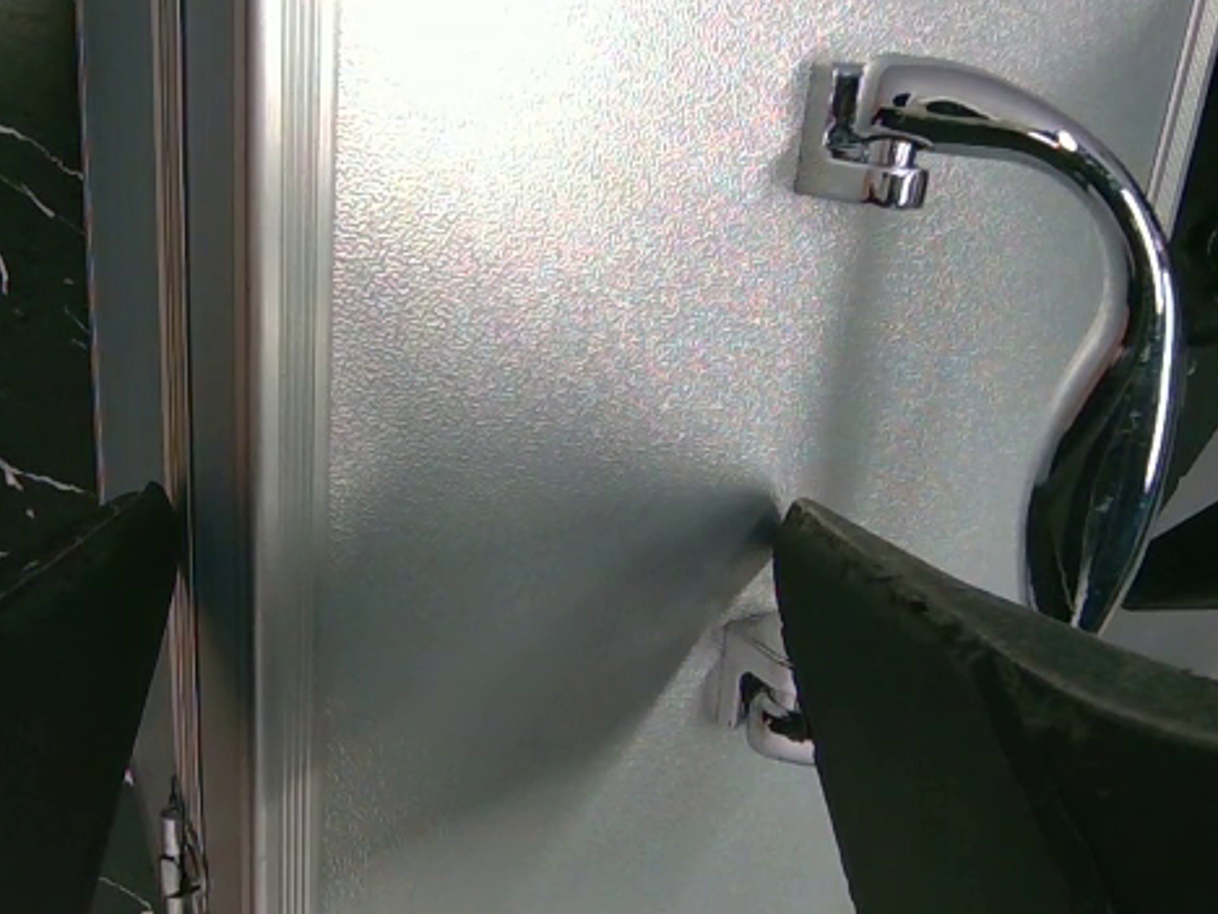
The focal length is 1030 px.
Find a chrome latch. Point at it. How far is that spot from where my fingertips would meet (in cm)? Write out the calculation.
Where the fingertips would meet: pixel (468, 517), depth ~ 14.9 cm
Chrome latch: pixel (756, 673), depth ~ 15.1 cm
Forward = object depth - fingertip depth = 15.1 - 14.9 = 0.2 cm
Right of the fingertips ~ 4.3 cm
Down from the fingertips ~ 2.3 cm
Distance = sqrt(forward**2 + right**2 + down**2) = sqrt(0.2**2 + 4.3**2 + 2.3**2) = 4.9 cm
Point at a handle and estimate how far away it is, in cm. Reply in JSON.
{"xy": [896, 105], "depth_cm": 13.0}
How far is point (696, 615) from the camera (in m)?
0.15
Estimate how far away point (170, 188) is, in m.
0.12
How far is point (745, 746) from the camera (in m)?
0.16
